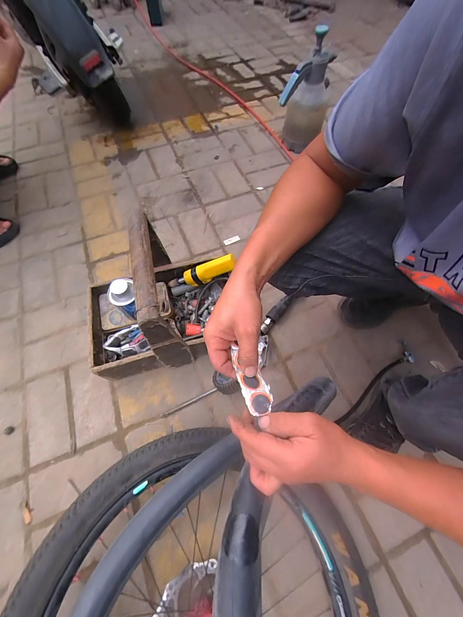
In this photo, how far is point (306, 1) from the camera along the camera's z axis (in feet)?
5.556

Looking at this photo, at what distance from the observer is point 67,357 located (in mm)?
619

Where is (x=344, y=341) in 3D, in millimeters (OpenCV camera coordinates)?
(289, 85, 631)

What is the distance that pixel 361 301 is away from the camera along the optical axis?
0.577 m

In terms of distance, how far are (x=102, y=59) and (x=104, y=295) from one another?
75.1 cm

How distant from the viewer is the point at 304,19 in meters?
1.567

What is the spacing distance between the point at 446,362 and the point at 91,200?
1.176 metres

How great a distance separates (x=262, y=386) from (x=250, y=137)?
3.608 ft

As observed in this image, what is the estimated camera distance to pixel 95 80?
30.82 inches

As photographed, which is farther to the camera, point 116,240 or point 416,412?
point 116,240

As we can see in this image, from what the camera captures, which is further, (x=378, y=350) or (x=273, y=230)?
(x=378, y=350)

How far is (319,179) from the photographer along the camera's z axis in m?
0.331

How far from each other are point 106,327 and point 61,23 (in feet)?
2.965

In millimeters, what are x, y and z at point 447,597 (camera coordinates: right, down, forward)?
(377, 506, 430)

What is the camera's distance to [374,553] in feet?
1.500

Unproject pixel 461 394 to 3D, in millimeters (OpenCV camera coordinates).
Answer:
(250, 93, 267)

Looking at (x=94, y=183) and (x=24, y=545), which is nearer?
(x=24, y=545)

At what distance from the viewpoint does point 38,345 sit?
0.632 meters

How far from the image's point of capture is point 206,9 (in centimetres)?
150.6

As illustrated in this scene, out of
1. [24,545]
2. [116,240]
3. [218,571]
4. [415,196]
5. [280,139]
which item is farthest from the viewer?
[280,139]

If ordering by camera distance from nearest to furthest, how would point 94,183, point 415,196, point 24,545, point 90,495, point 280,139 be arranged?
point 415,196
point 90,495
point 24,545
point 94,183
point 280,139

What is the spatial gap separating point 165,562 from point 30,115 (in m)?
1.578

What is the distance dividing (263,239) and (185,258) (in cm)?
48.0
